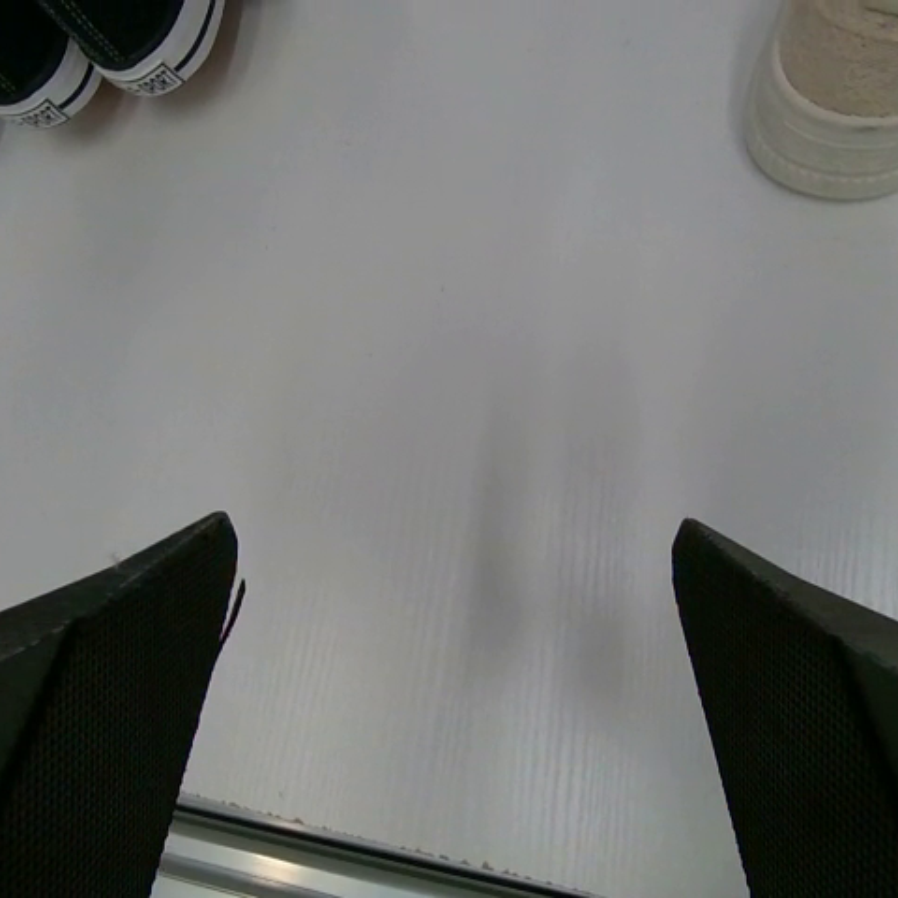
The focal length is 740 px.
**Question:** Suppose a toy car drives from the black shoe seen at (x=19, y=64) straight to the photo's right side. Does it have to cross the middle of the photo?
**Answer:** Yes

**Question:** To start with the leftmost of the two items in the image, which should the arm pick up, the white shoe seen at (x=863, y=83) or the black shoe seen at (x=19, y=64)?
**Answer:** The black shoe

